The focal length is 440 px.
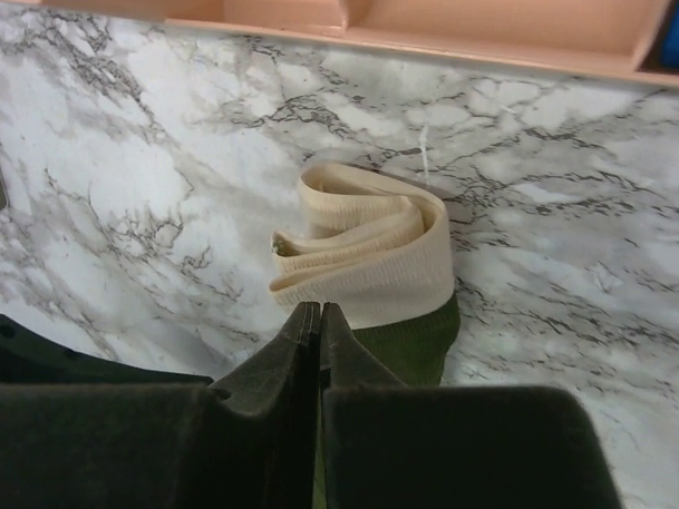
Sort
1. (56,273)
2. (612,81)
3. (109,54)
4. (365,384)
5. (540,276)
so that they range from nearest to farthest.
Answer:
1. (365,384)
2. (612,81)
3. (540,276)
4. (109,54)
5. (56,273)

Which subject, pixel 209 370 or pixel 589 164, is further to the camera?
pixel 209 370

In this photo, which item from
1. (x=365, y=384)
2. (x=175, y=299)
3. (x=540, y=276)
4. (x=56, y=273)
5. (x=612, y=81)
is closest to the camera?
(x=365, y=384)

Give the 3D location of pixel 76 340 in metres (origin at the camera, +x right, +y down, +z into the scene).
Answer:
(-0.235, 0.077, 0.387)

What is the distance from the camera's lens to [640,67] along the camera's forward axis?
10.3 cm

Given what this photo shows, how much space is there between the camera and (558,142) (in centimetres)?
15.0

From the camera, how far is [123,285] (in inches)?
12.55

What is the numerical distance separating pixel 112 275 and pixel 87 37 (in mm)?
161

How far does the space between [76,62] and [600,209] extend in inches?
11.85

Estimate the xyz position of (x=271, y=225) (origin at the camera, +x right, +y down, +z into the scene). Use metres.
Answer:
(-0.035, -0.015, 0.228)

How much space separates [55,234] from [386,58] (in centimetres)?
31.1

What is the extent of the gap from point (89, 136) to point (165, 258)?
9.6 centimetres

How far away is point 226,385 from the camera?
7.6 cm

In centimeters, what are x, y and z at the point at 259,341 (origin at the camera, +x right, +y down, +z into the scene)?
(-4.8, 5.2, 26.1)

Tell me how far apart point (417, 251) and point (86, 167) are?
9.92 inches

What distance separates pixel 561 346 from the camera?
6.74 inches

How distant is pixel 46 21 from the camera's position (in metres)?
0.273

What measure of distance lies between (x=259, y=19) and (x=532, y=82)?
0.112 metres

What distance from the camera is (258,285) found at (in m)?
0.247

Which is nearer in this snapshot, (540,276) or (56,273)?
(540,276)

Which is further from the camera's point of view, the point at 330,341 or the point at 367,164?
the point at 367,164

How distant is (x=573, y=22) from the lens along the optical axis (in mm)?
115

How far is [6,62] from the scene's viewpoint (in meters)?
0.310
